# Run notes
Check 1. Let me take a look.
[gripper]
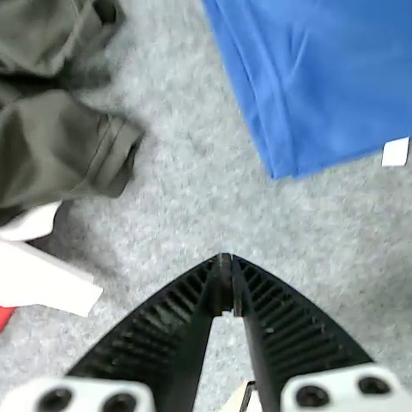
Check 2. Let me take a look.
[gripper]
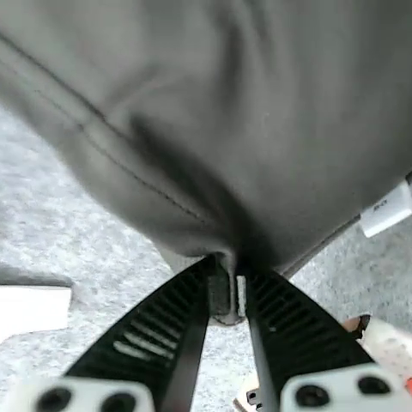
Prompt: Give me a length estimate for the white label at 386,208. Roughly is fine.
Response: About 0.03 metres.

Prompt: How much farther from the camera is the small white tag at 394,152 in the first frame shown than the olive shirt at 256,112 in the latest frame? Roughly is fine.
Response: 0.09 metres.

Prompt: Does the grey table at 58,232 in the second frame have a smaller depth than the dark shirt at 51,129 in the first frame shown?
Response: Yes.

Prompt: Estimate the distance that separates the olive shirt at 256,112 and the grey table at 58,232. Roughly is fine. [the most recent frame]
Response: About 0.10 metres.

